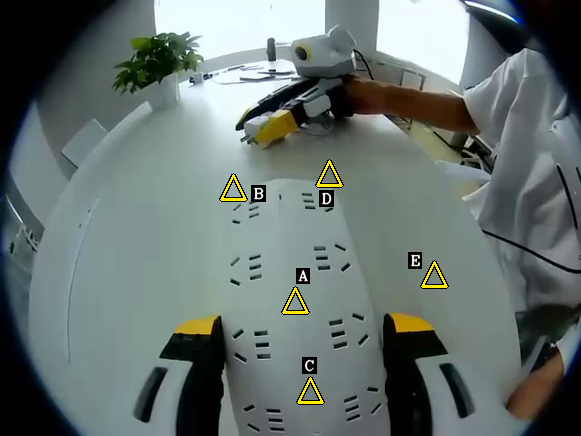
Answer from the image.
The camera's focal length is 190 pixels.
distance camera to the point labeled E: 134 millimetres
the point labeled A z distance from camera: 99 millimetres
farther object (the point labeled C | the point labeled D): the point labeled D
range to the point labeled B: 195 millimetres
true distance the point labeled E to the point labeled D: 149 millimetres
